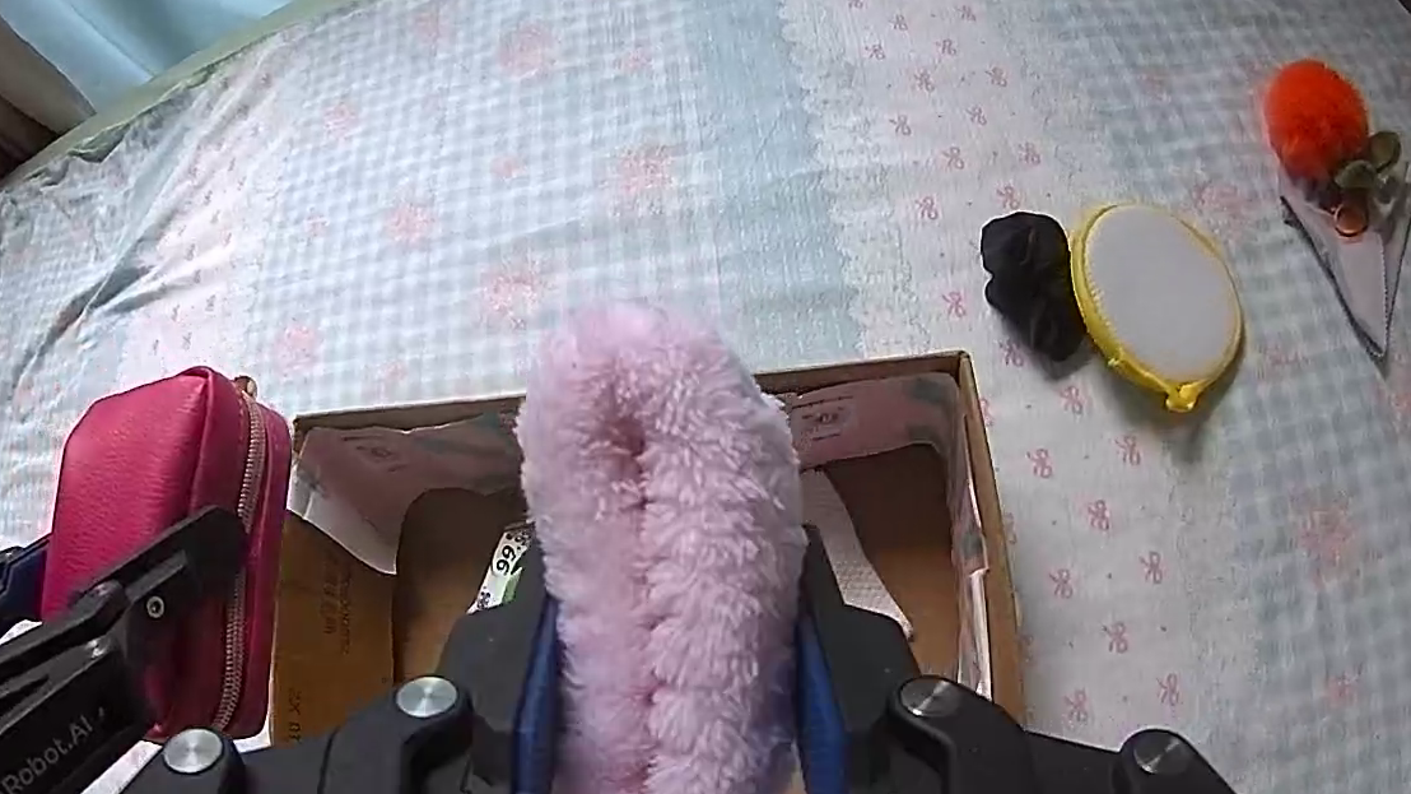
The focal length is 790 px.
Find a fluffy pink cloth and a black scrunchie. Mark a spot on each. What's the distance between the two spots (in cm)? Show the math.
Fluffy pink cloth: at (664, 602), depth ≈ 8.9 cm
Black scrunchie: at (1033, 272), depth ≈ 36.2 cm
Offset across the image ≈ 19.5 cm
Depth offset = 36.2 - 8.9 = 27.3 cm
Straight-line distance = √(offset across the image² + depth offset²) = √(19.5² + 27.3²) = 33.5 cm
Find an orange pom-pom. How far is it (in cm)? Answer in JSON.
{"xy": [1314, 111], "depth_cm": 32.5}
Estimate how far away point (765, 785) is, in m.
0.086
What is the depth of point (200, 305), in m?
0.571
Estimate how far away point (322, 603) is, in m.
0.352
